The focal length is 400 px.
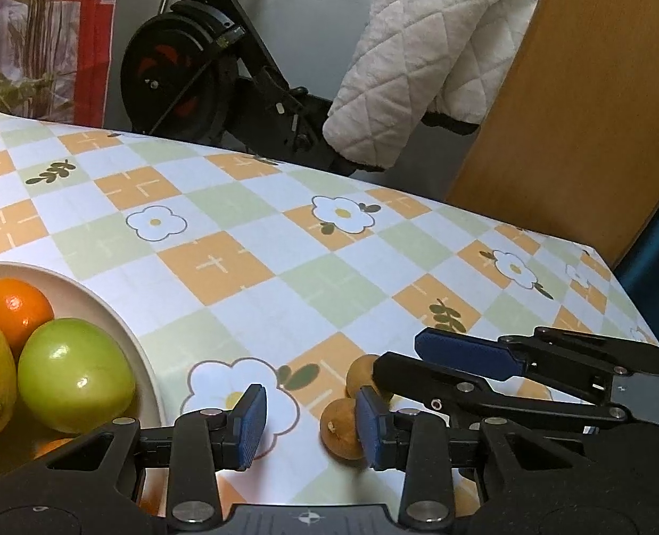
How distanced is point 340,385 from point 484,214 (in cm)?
49.5

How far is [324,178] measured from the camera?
38.5cm

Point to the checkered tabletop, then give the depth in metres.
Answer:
(223, 265), 0.248 metres

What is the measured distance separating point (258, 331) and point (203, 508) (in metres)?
0.16

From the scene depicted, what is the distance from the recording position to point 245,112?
1051 mm

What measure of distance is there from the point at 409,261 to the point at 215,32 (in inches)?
36.89

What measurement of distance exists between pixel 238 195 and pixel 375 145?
47.6 centimetres

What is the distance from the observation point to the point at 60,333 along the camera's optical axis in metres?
0.12

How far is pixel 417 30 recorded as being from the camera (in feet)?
1.96

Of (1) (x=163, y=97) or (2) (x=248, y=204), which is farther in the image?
(1) (x=163, y=97)

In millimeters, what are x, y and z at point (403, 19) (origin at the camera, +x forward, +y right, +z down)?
(609, 138, -450)

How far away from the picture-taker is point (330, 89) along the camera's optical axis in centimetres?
117.2

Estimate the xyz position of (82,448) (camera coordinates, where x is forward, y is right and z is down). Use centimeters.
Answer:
(7.4, -5.9, 4.2)

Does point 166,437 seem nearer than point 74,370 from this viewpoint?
Yes

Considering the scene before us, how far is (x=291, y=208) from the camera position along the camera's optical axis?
1.062 ft

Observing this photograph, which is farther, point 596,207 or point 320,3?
point 320,3

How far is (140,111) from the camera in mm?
1125

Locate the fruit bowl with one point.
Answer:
[99,311]

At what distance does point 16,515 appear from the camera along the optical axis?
43mm
